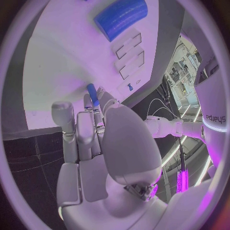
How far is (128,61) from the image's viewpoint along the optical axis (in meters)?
0.119

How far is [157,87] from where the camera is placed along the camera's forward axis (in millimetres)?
635

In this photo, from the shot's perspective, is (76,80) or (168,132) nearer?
(76,80)

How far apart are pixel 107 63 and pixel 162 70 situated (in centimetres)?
37.4

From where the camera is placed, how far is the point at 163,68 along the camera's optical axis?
0.881ft

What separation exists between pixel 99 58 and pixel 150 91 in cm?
64.2

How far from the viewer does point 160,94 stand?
24.46 inches

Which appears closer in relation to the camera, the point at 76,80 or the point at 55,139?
the point at 76,80

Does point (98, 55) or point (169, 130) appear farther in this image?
point (169, 130)

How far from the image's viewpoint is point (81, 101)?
0.572ft

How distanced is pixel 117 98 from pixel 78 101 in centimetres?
16.4

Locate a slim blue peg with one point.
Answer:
(92, 94)

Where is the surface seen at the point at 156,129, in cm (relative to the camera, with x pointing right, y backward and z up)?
(24.1, -30.7, -6.4)

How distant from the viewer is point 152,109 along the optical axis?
675 millimetres

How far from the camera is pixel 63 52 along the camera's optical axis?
2.36 inches

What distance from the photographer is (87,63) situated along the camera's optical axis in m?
0.095

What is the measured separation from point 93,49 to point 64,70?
5.4 centimetres

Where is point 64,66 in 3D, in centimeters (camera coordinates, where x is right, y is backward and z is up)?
(-7.6, -7.6, 6.1)
